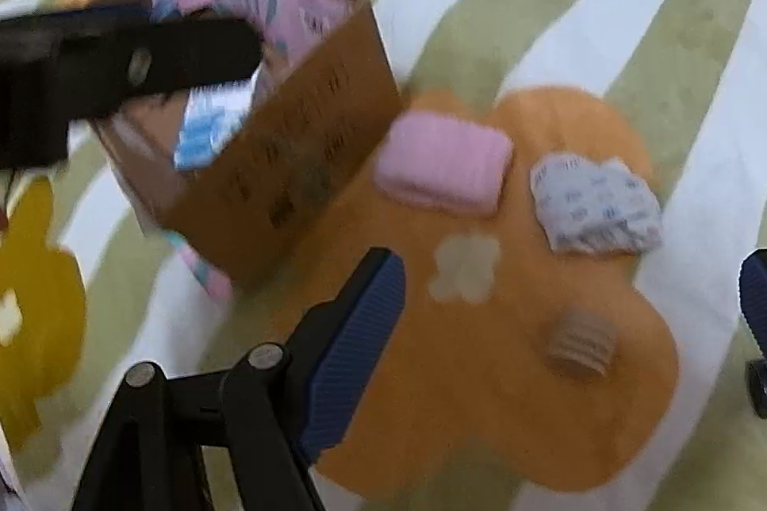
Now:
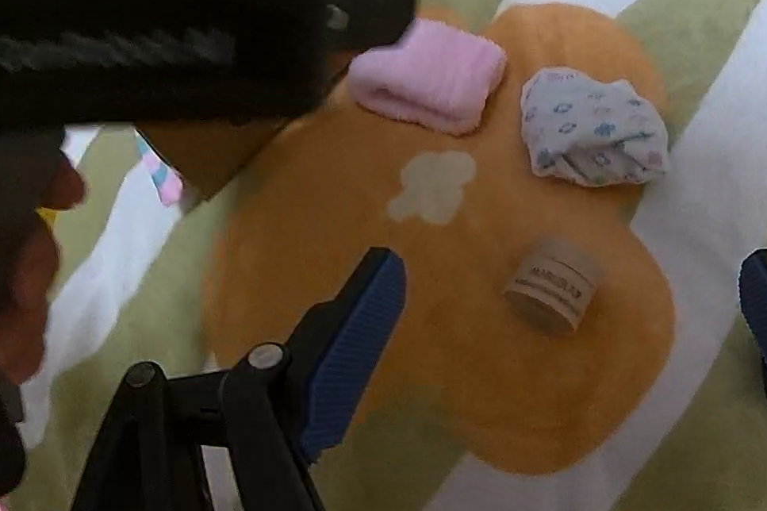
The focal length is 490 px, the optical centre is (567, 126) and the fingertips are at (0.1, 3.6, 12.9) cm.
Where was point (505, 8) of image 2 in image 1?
[504, 95]
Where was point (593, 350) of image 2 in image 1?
[618, 390]
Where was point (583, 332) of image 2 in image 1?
[609, 377]
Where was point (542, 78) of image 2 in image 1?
[549, 166]
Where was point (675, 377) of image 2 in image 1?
[683, 402]
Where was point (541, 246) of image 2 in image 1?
[567, 313]
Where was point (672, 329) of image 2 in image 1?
[677, 365]
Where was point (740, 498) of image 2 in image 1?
[745, 491]
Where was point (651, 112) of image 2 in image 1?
[645, 189]
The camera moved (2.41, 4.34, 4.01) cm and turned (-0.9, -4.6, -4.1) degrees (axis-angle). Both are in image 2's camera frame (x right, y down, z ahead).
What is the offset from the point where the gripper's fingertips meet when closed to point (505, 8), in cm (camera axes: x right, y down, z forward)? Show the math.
Same point in image 1: (504, 95)
Lens distortion: small
With the camera's turn undone = (504, 95) rotated by (0.9, 4.6, 4.1) degrees = (546, 85)
Disparity in y = 85 - 8 = 77 px
Pixels from centre = 85 - 126 = -41 px
Depth = (focal length · move down - pixels from centre · move ahead) / disparity = (490 · 4.34 - (-41) · 4.01) / 77 = (2126.6 - (-164.41)) / 77 = 2291.01 / 77 = 29.8 cm
Right of the camera ≈ -3.8 cm
Down from the camera ≈ -7.4 cm
From the fingertips = (right, down, depth) - fingertips = (-3.8, -7.4, 29.8) - (0.1, 3.6, 12.9) = (-3.9, -11.0, 16.9) cm
Would the fingertips close on that exact spot? no
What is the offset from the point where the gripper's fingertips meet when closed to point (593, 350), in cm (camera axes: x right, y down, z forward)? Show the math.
Same point in image 1: (618, 390)
Lens distortion: significant, but it mostly cancels in the depth
With the camera's turn undone = (618, 390) rotated by (0.9, 4.6, 4.1) degrees = (639, 387)
Disparity in x = 639 - 593 = 46 px
Pixels from centre = 639 - 567 = 72 px
Depth = (focal length · move right - pixels from centre · move ahead) / disparity = (490 · 2.41 - 72 · 4.01) / 46 = (1180.9 - 288.72) / 46 = 892.18 / 46 = 19.4 cm
Right of the camera ≈ 1.1 cm
Down from the camera ≈ 9.6 cm
From the fingertips = (right, down, depth) - fingertips = (1.1, 9.6, 19.4) - (0.1, 3.6, 12.9) = (1.0, 6.0, 6.5) cm
Would the fingertips close on that exact spot? no
